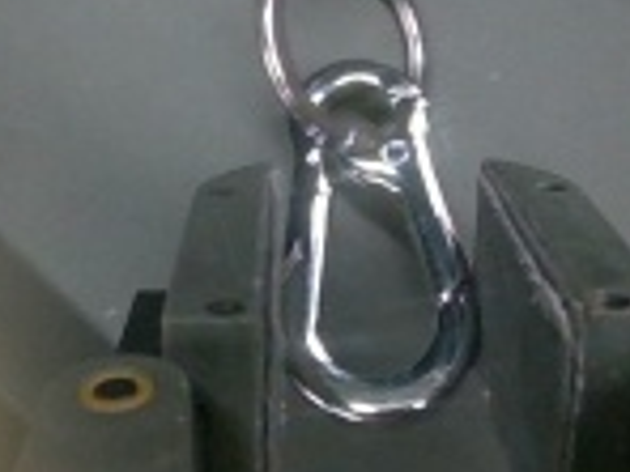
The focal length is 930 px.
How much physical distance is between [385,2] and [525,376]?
0.067 m

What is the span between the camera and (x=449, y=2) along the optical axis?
0.134 m

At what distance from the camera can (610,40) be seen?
0.134 m

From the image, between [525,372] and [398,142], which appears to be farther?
[398,142]

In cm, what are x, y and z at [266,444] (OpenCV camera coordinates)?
(-0.4, 1.7, 7.8)

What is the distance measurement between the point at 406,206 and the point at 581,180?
0.112ft

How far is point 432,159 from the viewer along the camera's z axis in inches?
4.71

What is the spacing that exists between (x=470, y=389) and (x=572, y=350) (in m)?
0.051

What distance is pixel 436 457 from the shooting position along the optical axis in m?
0.135

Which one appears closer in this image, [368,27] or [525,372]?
[525,372]

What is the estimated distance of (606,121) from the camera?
134 mm

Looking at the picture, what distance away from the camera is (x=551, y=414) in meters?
0.081

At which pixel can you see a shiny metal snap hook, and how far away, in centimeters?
(372, 282), 11.8 centimeters

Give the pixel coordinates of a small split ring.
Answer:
(338, 19)

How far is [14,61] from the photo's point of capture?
5.31 inches

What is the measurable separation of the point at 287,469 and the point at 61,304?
41 millimetres

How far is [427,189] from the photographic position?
0.112m

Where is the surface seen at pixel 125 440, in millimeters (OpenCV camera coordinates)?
(-14, 14, 67)
